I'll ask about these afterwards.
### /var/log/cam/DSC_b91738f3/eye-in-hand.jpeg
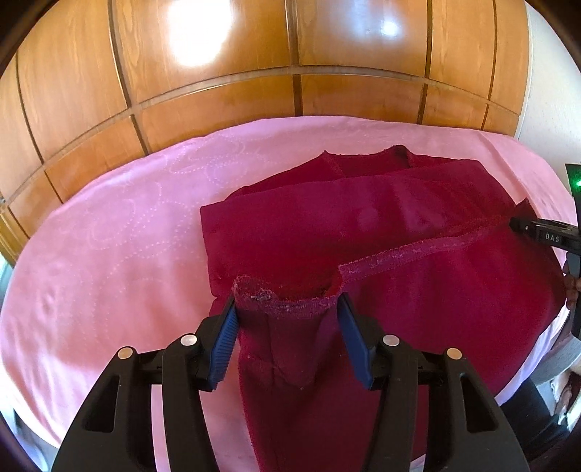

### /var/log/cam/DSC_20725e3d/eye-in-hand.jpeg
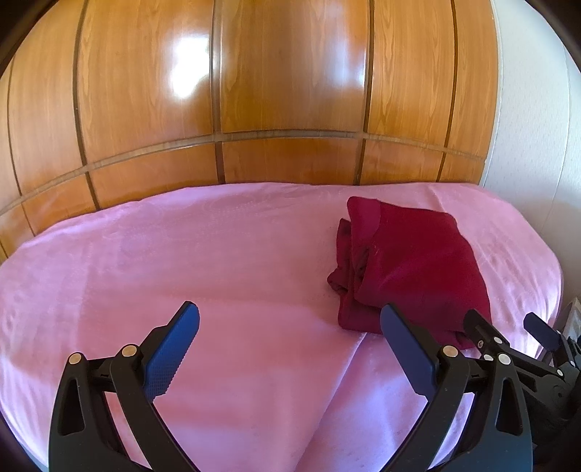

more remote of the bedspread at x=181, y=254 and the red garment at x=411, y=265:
The bedspread
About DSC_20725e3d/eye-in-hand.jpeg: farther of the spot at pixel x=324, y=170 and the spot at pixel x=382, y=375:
The spot at pixel x=324, y=170
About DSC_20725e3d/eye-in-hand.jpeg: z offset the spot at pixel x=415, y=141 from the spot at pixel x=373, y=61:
15.6 centimeters
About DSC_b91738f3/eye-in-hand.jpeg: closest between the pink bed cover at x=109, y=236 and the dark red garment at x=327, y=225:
The dark red garment
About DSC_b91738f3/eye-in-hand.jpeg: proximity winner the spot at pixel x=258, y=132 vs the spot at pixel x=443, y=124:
The spot at pixel x=258, y=132
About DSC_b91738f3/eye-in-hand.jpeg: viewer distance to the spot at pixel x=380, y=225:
21.1 centimeters
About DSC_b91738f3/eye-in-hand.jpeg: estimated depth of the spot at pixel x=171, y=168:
36.6 centimeters
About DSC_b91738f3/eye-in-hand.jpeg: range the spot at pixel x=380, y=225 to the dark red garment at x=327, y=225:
5.5 centimeters
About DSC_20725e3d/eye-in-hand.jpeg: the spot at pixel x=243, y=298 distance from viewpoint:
27.8 centimeters
